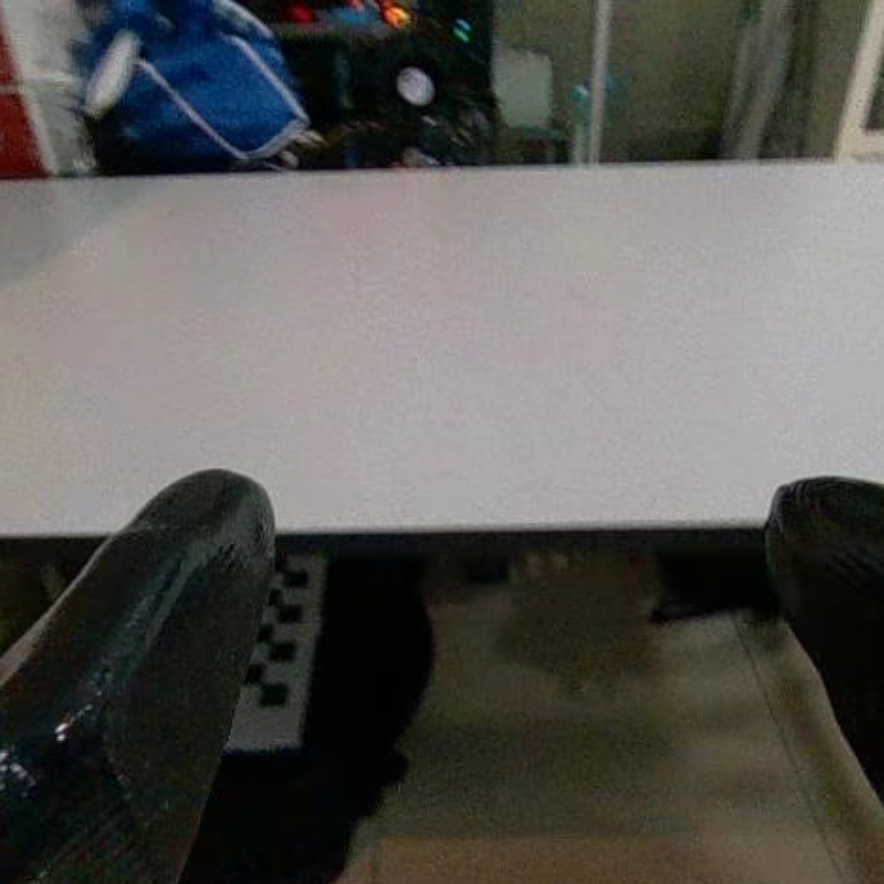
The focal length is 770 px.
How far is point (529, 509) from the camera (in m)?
0.343
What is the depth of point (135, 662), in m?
0.064
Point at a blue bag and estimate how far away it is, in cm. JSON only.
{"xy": [187, 85], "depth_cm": 95.1}
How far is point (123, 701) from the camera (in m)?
0.061
